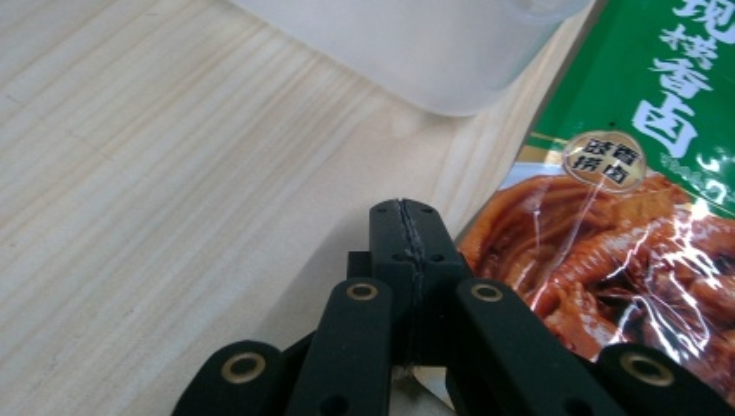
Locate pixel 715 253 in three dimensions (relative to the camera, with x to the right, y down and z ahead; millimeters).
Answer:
(113, 15, 121)

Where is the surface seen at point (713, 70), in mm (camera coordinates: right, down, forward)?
(139, -55, 149)

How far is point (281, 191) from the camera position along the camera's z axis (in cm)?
11.8

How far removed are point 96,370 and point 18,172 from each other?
0.07 m

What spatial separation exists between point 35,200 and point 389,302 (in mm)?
111

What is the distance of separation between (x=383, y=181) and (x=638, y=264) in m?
0.08

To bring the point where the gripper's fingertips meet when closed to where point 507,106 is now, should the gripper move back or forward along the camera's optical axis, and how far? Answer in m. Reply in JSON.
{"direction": "forward", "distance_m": 0.028}

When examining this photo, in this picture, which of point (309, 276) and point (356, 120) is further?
point (356, 120)

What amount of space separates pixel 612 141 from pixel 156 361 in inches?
6.34

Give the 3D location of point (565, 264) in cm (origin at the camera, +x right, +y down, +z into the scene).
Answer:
(6.0, 1.7, 11.3)

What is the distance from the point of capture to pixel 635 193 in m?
0.13

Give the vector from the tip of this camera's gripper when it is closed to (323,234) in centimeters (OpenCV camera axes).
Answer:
(-2.4, 0.2, 0.1)

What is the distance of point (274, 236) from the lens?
0.368 ft

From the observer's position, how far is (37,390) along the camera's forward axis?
91 millimetres

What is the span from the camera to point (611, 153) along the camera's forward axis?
13.2 cm

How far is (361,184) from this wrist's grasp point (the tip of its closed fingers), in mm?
21

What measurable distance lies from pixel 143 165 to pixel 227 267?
0.144 ft

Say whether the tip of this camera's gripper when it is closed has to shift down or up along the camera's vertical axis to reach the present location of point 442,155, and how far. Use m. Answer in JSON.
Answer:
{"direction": "up", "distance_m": 0.025}

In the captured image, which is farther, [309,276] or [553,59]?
[553,59]

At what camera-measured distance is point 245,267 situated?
0.11m

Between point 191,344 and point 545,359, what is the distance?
86 millimetres

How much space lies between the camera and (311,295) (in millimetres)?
106

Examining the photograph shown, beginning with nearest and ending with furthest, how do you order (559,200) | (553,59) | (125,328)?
(125,328)
(559,200)
(553,59)

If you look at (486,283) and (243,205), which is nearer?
(486,283)

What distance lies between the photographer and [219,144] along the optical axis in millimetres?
122

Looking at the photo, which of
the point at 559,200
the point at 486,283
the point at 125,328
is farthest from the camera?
the point at 559,200

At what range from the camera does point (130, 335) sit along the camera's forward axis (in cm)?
9.8
